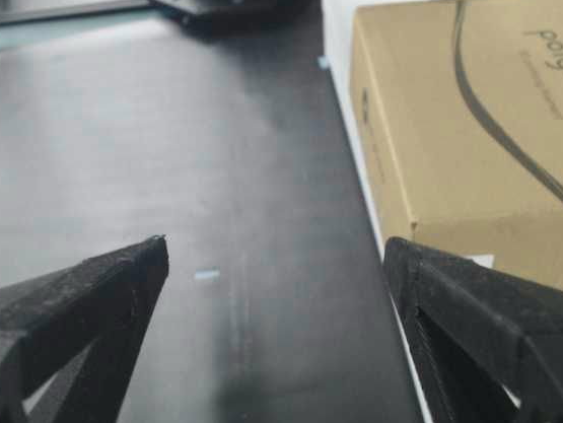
estimated 3D distance, pixel (290, 52) to pixel (146, 1): 0.220 metres
direct distance pixel (370, 69)–pixel (364, 356): 0.190 metres
farther one between pixel (290, 52) and pixel (370, 69): Pixel (290, 52)
pixel (109, 52) distance to camera: 0.748 metres
